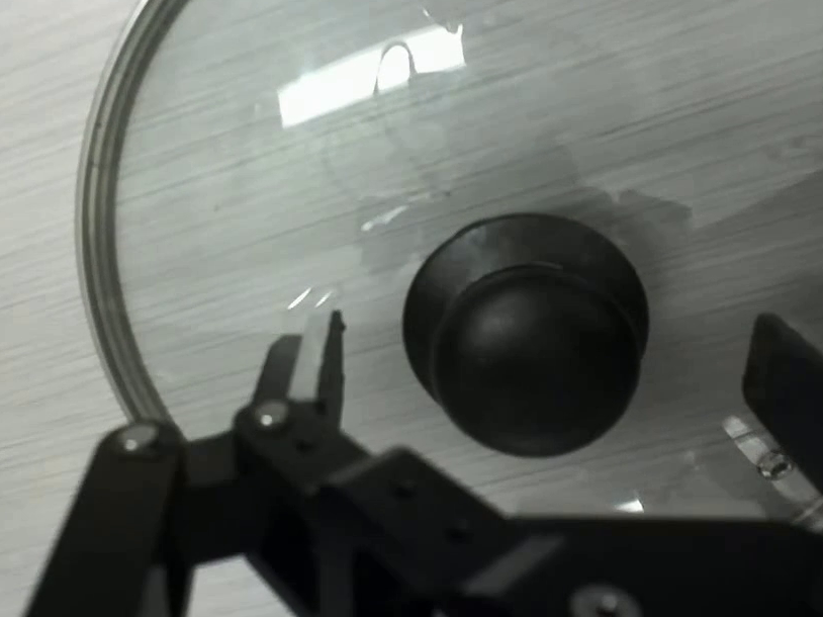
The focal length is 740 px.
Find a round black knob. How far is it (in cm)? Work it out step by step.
Location: (525, 320)
Endpoints: (405, 305), (639, 359)
Apparent span = sqrt((639 - 405)**2 + (359 - 305)**2) = 240 px
True span ~ 5.6 cm
Distance from the camera = focal length * true span / apparent span = 740 * 5.6 / 240 = 17.3 cm
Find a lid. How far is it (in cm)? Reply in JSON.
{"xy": [646, 67], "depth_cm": 19.0}
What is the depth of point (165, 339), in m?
0.23
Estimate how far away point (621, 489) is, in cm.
23.8
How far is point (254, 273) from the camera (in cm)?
22.0
